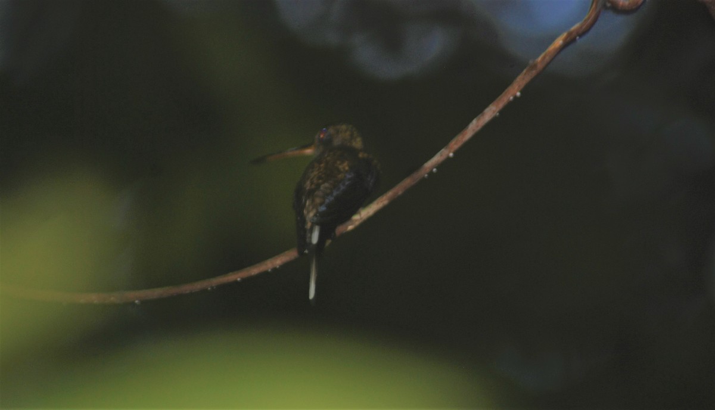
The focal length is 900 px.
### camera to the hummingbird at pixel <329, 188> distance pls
50.2 centimetres

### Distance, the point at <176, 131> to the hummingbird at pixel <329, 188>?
9.0 centimetres

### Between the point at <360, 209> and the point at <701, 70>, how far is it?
21.9 centimetres

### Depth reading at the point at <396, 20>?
51.3 centimetres

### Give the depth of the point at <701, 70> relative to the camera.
53.0 centimetres

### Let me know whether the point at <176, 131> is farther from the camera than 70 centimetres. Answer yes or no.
no

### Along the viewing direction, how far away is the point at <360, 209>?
50.1 centimetres

